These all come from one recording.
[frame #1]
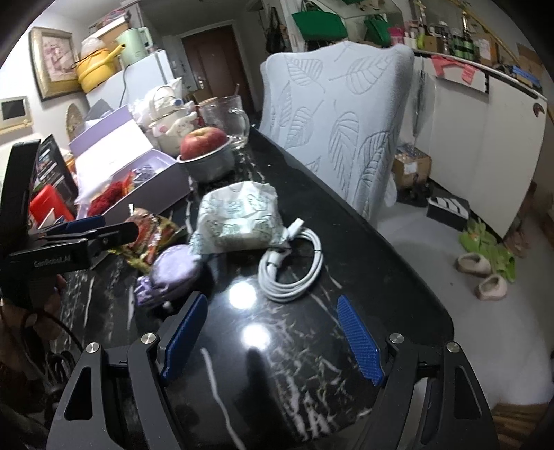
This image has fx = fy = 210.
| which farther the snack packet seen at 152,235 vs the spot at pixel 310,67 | spot at pixel 310,67 |
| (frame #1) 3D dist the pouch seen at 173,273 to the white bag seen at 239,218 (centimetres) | 7.7 |
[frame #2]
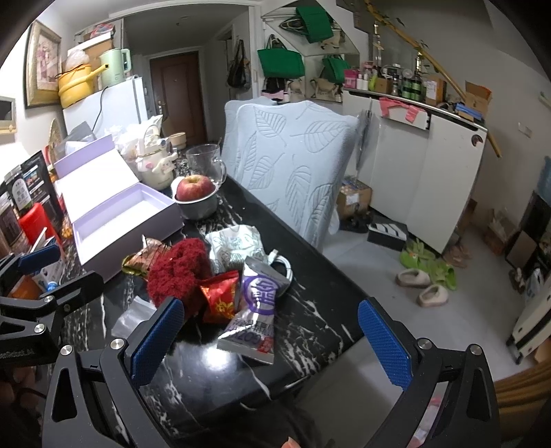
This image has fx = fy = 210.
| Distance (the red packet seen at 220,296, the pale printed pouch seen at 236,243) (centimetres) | 9.5 |
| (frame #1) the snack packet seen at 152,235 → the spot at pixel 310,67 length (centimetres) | 49.8 |
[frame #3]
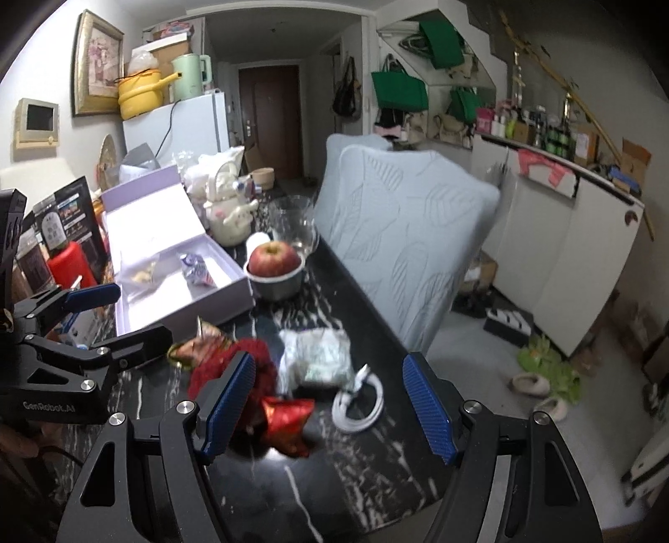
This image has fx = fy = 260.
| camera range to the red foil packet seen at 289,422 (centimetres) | 20.2 |
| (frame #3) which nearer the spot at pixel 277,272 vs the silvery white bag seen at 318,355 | silvery white bag seen at 318,355 |
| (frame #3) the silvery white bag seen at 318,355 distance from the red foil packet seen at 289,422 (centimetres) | 8.8 |
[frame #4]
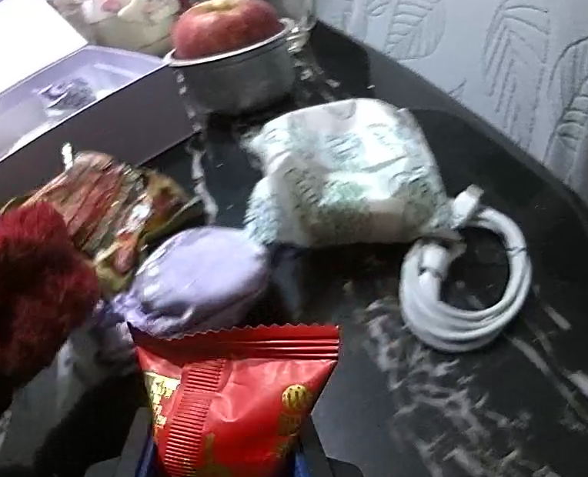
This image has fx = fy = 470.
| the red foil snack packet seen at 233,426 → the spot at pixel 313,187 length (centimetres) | 11.3 |
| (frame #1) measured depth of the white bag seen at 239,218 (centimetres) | 19.2 |
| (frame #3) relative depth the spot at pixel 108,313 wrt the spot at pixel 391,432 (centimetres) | 14.8 |
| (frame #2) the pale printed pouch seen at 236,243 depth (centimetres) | 30.4 |
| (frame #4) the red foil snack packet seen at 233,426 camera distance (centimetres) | 9.4 |
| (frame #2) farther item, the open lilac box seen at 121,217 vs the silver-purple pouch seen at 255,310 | open lilac box |
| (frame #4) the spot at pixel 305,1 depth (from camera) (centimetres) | 39.3 |
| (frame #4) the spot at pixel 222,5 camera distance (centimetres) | 31.1 |
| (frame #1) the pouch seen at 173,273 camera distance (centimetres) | 17.0 |
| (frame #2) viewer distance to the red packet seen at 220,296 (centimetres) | 22.8 |
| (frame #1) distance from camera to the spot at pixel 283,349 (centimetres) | 13.9 |
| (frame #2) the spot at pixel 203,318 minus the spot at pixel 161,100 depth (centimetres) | -262.4 |
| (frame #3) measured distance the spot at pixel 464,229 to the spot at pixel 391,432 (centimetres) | 30.9 |
